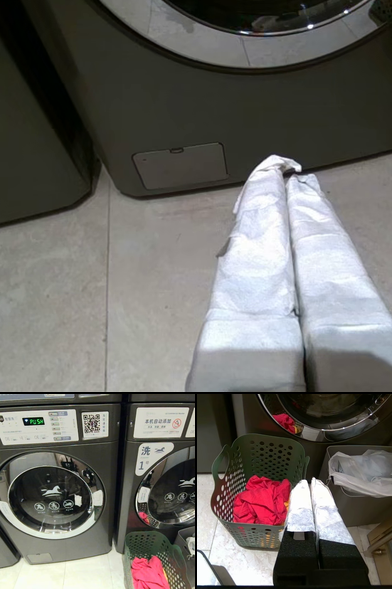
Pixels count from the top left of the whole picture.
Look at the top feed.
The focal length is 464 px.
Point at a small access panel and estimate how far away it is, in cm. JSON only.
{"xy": [179, 165], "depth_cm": 85.0}
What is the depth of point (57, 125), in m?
0.782
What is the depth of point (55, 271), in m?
0.858
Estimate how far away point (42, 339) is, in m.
0.792
